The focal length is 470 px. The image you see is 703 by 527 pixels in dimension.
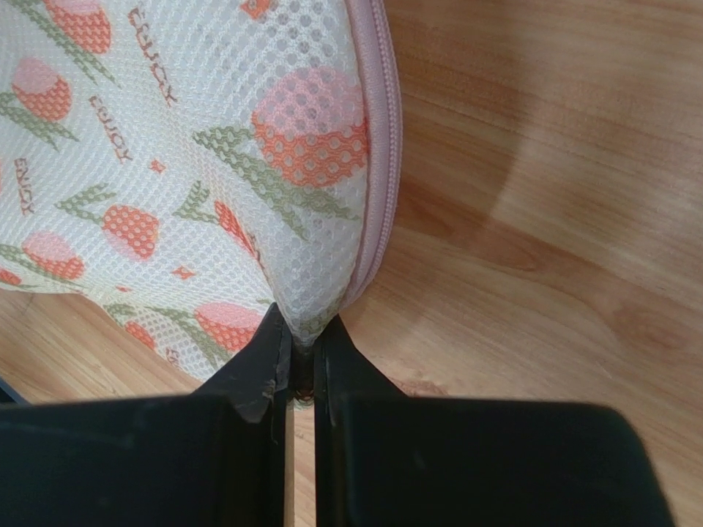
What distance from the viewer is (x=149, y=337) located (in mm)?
181

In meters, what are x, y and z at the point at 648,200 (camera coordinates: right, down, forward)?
(0.077, -0.017, 0.129)

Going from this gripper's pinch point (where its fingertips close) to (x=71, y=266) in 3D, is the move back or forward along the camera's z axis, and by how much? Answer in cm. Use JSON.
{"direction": "forward", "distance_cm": 2.4}

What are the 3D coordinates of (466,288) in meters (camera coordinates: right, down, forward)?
(0.037, 0.008, 0.158)

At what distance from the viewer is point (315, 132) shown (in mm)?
96

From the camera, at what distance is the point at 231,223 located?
0.144 meters

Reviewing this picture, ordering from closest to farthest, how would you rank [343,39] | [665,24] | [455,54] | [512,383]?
[343,39] → [665,24] → [455,54] → [512,383]

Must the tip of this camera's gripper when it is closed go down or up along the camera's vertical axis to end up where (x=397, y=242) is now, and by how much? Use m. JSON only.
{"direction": "up", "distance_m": 0.024}

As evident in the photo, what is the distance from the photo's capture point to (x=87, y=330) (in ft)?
0.874

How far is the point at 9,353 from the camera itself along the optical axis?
0.323 meters

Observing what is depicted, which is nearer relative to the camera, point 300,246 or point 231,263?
point 300,246

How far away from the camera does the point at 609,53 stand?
0.123 m

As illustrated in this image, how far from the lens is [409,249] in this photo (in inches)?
6.38

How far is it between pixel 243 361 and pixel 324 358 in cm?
1.7

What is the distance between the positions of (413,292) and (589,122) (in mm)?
73

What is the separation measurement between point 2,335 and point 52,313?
8.0 cm

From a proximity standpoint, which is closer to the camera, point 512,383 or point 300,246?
point 300,246

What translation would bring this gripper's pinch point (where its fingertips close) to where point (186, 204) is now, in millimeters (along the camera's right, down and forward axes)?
(-40, -36, 1)

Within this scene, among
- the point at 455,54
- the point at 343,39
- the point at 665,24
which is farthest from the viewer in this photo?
the point at 455,54

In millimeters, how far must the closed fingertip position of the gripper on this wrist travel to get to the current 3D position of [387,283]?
35

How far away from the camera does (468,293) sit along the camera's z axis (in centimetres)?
15.8

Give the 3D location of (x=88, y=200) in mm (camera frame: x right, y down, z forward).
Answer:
(-95, -23, 162)

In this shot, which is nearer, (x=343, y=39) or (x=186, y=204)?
(x=343, y=39)

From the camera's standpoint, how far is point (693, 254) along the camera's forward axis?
0.422 feet

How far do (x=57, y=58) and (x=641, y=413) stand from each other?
21.6cm

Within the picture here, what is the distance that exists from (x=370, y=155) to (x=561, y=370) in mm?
99

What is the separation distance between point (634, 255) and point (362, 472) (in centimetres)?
12.9
